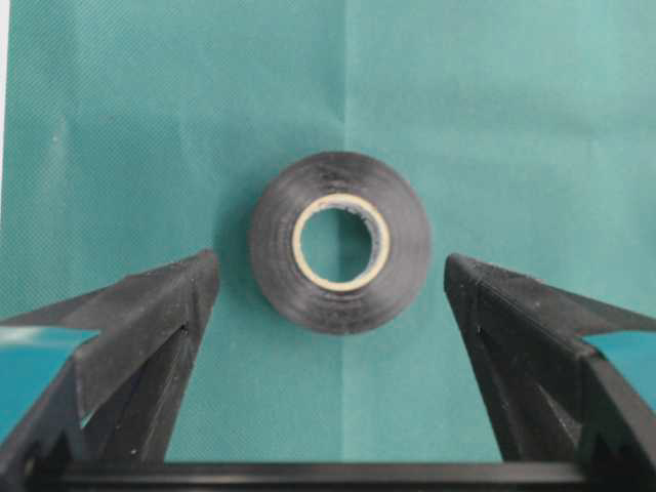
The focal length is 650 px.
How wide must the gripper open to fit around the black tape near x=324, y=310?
About 2.7 in across.
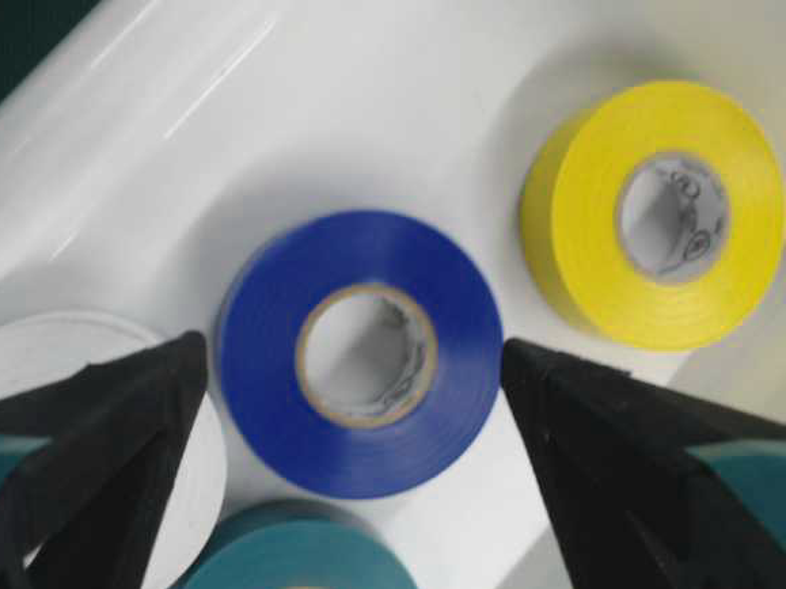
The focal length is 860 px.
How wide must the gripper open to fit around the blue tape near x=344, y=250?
About 2.9 in across.
